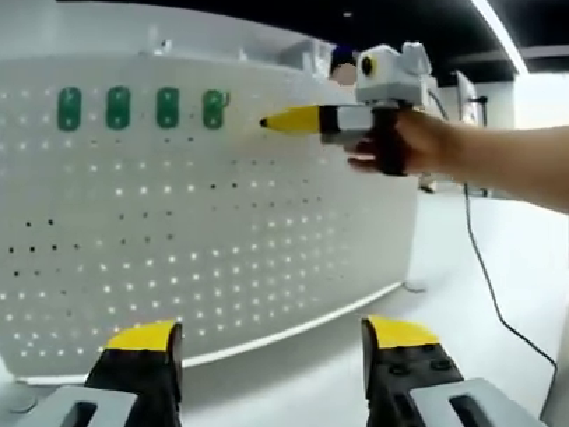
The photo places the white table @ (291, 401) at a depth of 287 mm.
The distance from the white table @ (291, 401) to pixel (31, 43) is 3038 mm.
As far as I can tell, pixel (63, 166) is 224 mm from the camera.
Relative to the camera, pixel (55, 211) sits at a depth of 226 mm.
